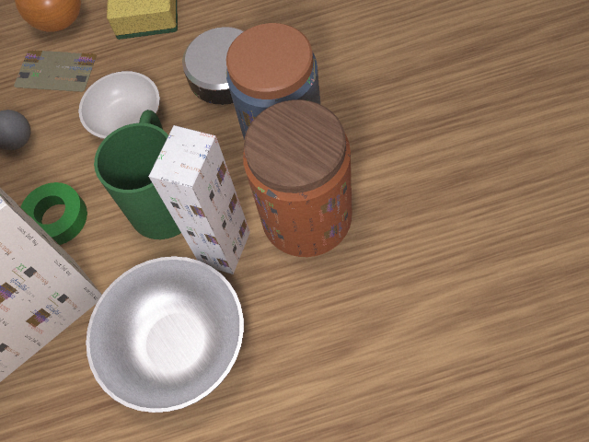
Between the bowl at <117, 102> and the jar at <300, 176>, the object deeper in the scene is the bowl.
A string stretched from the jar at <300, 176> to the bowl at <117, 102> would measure 311 millimetres.
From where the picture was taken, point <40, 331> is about 583 millimetres away.
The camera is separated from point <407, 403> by 553 millimetres.
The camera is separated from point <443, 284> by 596 millimetres.
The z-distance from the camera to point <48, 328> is 588 millimetres.
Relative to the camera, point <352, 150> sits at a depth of 667 millimetres.
